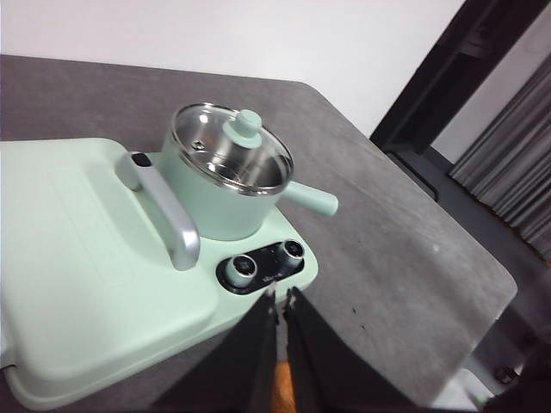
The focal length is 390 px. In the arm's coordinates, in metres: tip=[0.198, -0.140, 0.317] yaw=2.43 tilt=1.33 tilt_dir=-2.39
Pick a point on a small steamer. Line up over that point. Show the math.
Small steamer: pixel (225, 184)
Going straight down, the gripper lands: below the image
Gap right in the image ~ -0.007 m
Gap up in the image ~ 0.266 m
Image right, in the arm's axes = (cos(yaw), sin(yaw)) = (cos(2.43), sin(2.43)) = (-0.757, 0.653)
Image up, in the arm's axes = (-sin(yaw), cos(yaw)) = (-0.653, -0.757)
Move = gap right * image right + gap up * image up = -0.007 * (-0.757, 0.653) + 0.266 * (-0.653, -0.757) = (-0.168, -0.206) m
Target = tip + move = (0.198, -0.140) + (-0.168, -0.206) = (0.030, -0.346) m
Distance to move = sqrt((-0.168)**2 + (-0.206)**2) = 0.266 m
Already lined up (within 0.02 m)? 0.266 >= 0.02, so no
